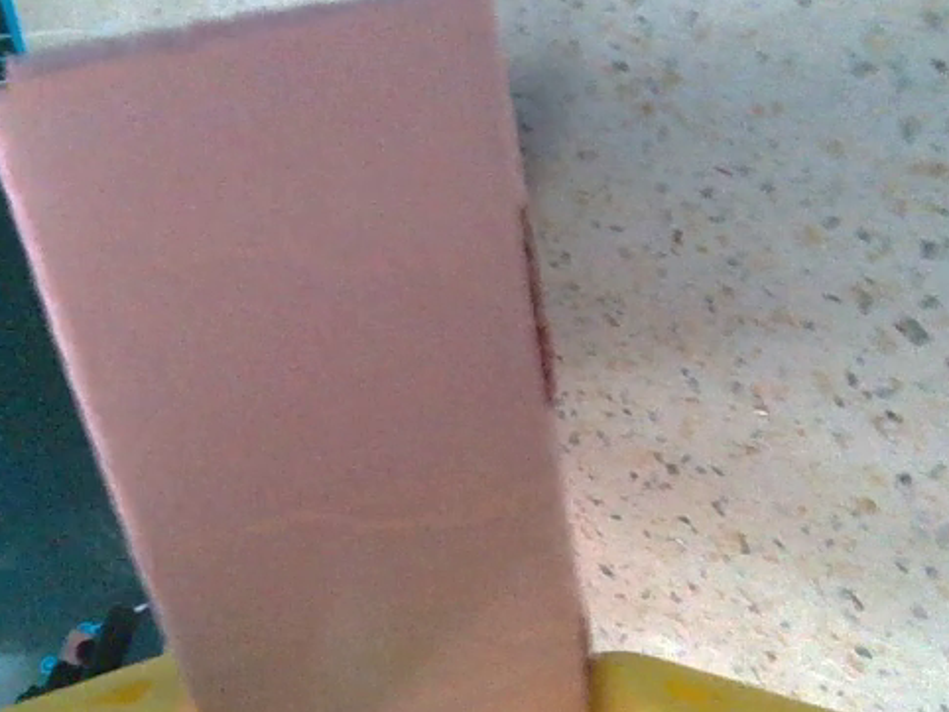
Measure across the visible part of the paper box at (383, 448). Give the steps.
Actual size: about 4.1 cm
Edge pixels: (112, 497), (552, 419)
Apparent size = sqrt((552 - 112)^2 + (497 - 419)^2) = 447 px
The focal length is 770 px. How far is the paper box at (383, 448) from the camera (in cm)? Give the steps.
Distance from the camera = focal length * actual size / apparent size = 770 * 4.1 / 447 = 7.1 cm
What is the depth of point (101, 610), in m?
0.758
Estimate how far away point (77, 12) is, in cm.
44.4
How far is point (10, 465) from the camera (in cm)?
70.1
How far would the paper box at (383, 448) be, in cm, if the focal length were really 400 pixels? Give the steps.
Distance from the camera = focal length * actual size / apparent size = 400 * 4.1 / 447 = 3.7 cm
